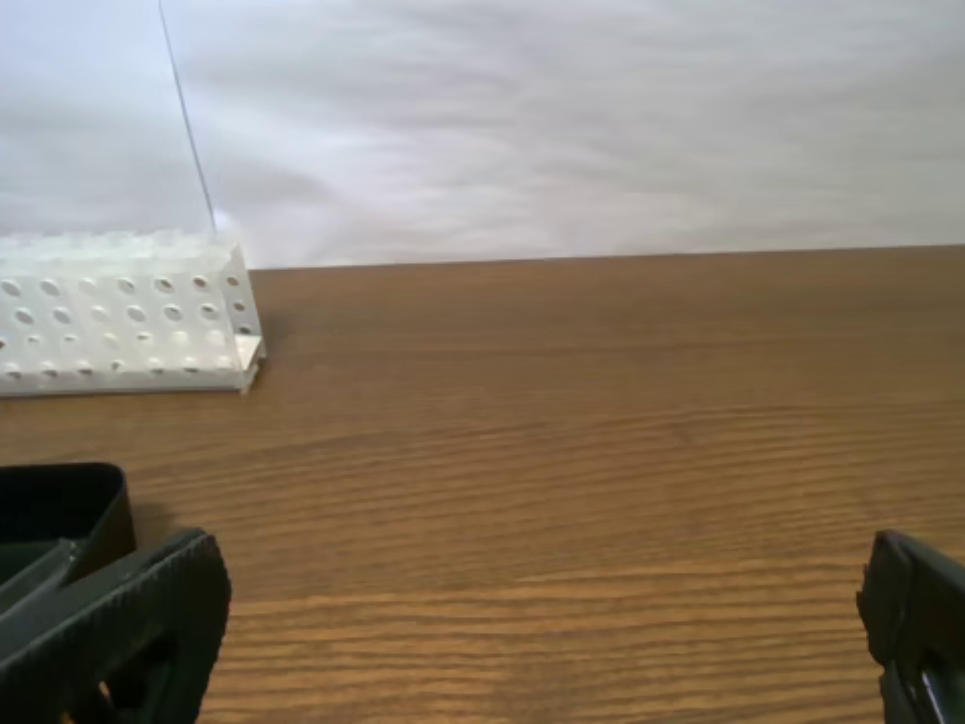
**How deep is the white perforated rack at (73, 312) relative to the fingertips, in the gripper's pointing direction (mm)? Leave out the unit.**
278

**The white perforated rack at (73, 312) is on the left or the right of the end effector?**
left

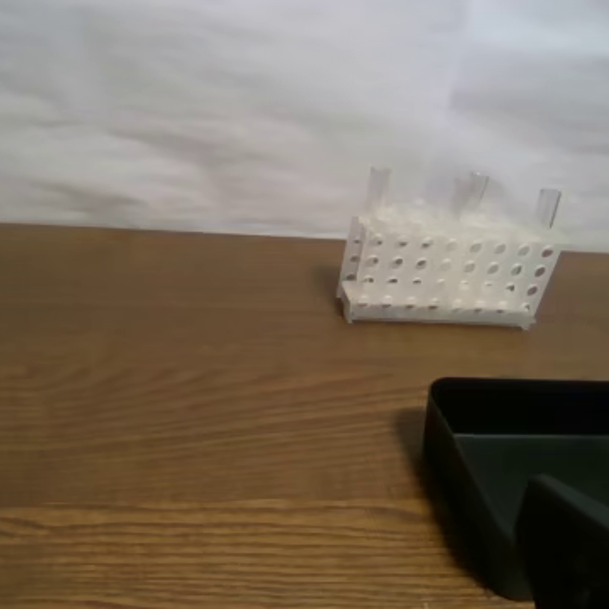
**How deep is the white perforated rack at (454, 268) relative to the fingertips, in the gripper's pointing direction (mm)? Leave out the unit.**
372

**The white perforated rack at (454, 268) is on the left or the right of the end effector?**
right

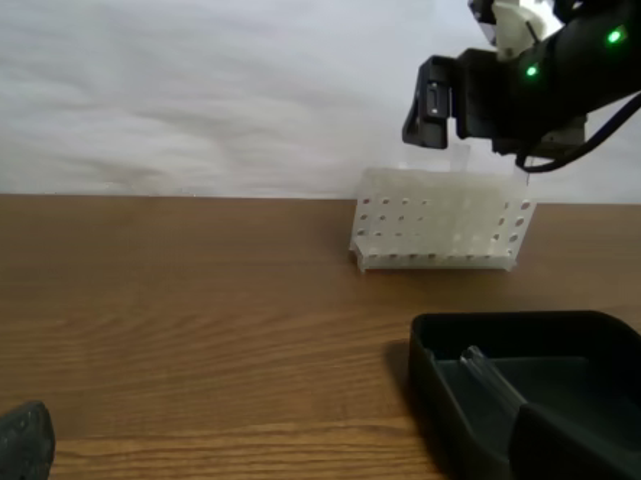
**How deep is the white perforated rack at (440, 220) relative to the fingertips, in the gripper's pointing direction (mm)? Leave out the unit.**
381

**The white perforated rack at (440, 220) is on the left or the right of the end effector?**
right

